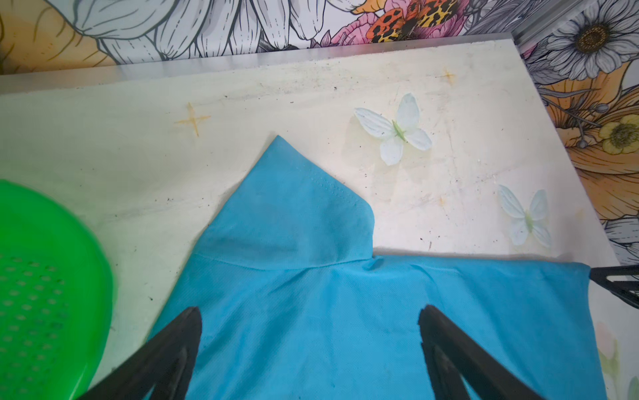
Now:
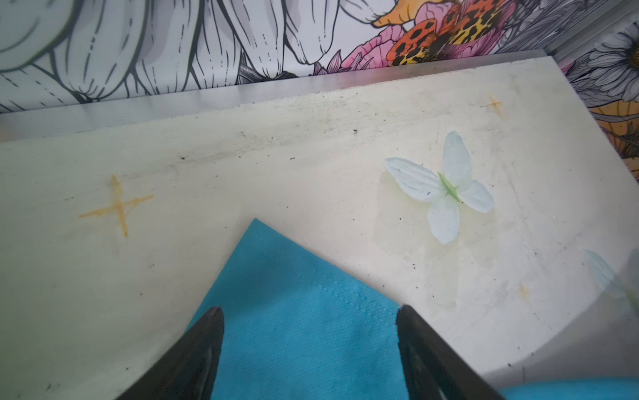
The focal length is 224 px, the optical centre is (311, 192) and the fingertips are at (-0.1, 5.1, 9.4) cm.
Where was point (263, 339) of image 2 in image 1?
[279, 198]
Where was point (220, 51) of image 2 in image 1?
[248, 29]
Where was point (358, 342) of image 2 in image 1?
[330, 209]
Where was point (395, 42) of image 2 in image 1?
[371, 24]
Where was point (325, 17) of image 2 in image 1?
[316, 7]
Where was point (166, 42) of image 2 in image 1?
[217, 23]
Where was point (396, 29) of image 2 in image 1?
[370, 15]
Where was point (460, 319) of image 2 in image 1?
[392, 209]
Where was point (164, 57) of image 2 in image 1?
[214, 32]
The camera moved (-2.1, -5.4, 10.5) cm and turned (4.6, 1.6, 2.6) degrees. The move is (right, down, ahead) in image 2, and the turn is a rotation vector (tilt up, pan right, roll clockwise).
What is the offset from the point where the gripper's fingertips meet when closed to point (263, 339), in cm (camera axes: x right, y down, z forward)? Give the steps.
Same point in image 1: (279, 198)
Lens distortion: small
With the camera's turn undone = (279, 198) rotated by (-4.6, -1.6, -2.6) degrees = (273, 218)
Parallax in y = 218 - 339 = -121 px
Pixels from centre = 218 - 192 = 26 px
Depth = (focal length · move down - pixels from centre · move ahead) / parallax = (224 · (-5.4) - 26 · 10.5) / (-121) = (-1209.6 - 273) / (-121) = -1482.6 / (-121) = 12.3 cm
Right of the camera ≈ -2.6 cm
Down from the camera ≈ 7.6 cm
Offset = (right, down, depth) - fingertips = (-2.6, 7.6, 12.3) - (-0.1, 5.1, 9.4) = (-2.5, 2.5, 2.9) cm
Would the fingertips close on that exact spot? no
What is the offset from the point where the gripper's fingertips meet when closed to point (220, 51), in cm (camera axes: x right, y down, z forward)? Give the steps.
Same point in image 1: (248, 29)
Lens distortion: small
With the camera's turn undone = (248, 29) rotated by (-4.6, -1.6, -2.6) degrees = (238, 57)
Parallax in x = 238 - 220 = 18 px
Pixels from centre = 238 - 311 = -73 px
Depth = (focal length · move right - pixels from centre · move ahead) / parallax = (224 · (-2.1) - (-73) · 10.5) / 18 = (-470.4 - (-766.5)) / 18 = 296.1 / 18 = 16.5 cm
Right of the camera ≈ -6.6 cm
Down from the camera ≈ -9.7 cm
Offset = (right, down, depth) - fingertips = (-6.6, -9.7, 16.5) - (-0.1, 5.1, 9.4) = (-6.5, -14.8, 7.1) cm
Would the fingertips close on that exact spot? no
